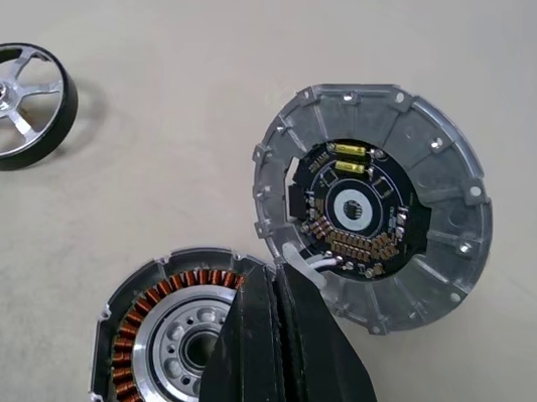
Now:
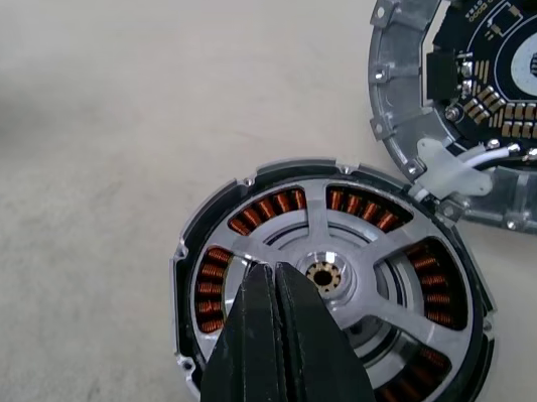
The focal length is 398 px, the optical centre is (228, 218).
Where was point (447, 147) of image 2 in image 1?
[300, 252]
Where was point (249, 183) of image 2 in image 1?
[164, 262]
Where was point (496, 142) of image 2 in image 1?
[330, 253]
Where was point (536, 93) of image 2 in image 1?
[348, 227]
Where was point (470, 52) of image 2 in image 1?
[312, 191]
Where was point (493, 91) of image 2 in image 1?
[326, 219]
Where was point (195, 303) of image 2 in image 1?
[111, 353]
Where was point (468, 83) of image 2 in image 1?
[313, 210]
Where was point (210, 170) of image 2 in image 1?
[146, 239]
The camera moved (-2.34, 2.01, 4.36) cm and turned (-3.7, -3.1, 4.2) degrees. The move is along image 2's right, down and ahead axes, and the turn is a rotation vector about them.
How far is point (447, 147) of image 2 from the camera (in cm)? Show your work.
Same point in image 1: (300, 252)
Lens distortion: small
With the camera's turn undone = (300, 252) rotated by (3.7, 3.1, -4.2) degrees = (324, 220)
Parallax in x = 324 − 447 = -123 px
Pixels from centre = 324 − 228 = 96 px
Depth = (focal length × move right − pixels from centre × move ahead) / parallax = (398 × (-2.34) − 96 × 4.36) / (-123) = (-931.32 − 418.56) / (-123) = -1349.88 / (-123) = 11.0 cm
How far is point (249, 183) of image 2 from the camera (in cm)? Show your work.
Same point in image 1: (164, 262)
Lens distortion: small
With the camera's turn undone = (164, 262) rotated by (3.7, 3.1, -4.2) degrees = (189, 240)
Parallax in x = 189 − 249 = -60 px
Pixels from centre = 189 − 228 = -39 px
Depth = (focal length × move right − pixels from centre × move ahead) / parallax = (398 × (-2.34) − (-39) × 4.36) / (-60) = (-931.32 − (-170.04)) / (-60) = -761.28 / (-60) = 12.7 cm
